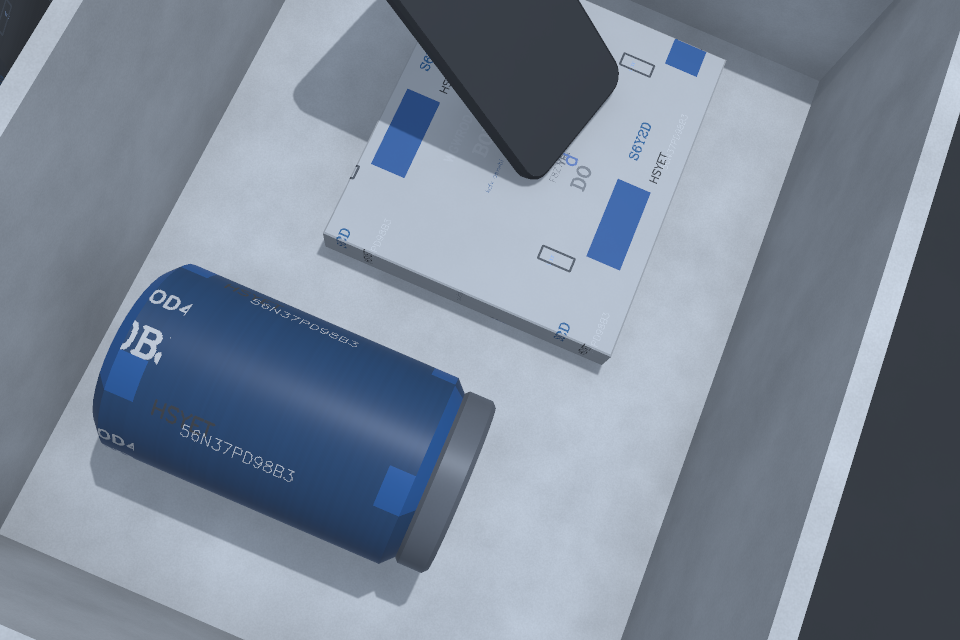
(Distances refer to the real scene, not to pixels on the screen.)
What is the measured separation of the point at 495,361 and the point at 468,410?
0.269 feet

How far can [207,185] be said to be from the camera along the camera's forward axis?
482mm

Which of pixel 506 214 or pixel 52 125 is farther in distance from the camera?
pixel 506 214

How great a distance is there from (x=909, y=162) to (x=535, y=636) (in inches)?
10.31

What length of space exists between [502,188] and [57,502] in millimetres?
256

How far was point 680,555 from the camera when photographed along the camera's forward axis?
1.354 feet

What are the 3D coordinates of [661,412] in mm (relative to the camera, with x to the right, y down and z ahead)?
(90, 46, 476)

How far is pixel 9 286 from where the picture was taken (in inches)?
13.82

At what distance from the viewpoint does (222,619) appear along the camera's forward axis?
0.43 meters

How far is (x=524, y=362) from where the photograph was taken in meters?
0.48

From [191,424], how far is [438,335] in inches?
5.51

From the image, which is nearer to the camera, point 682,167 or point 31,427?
point 31,427

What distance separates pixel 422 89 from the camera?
1.577 ft

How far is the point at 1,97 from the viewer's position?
1.012 feet

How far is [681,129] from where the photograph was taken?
19.24 inches

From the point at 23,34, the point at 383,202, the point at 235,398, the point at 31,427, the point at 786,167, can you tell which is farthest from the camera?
the point at 786,167

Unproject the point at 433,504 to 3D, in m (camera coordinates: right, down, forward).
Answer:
(-0.018, 0.073, 0.376)
